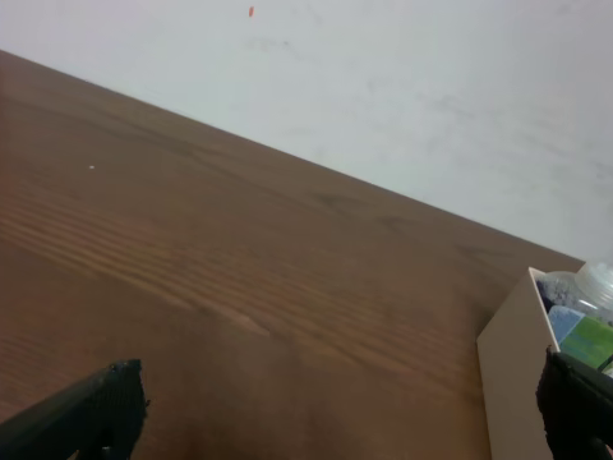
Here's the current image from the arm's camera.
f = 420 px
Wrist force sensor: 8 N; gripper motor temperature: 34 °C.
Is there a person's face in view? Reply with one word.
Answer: No
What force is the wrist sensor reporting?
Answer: The wrist sensor is reporting a force of 8 N.
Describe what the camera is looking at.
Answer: The view shows a brown wood-grain surface that meets a pale, slightly marked wall. At the right edge is an open white box holding a clear plastic item and something blue and green. Dark gripper fingers show in the two lower corners.
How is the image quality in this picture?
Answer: Slightly soft, with dim, even lighting.
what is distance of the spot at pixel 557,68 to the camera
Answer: 49.2 cm
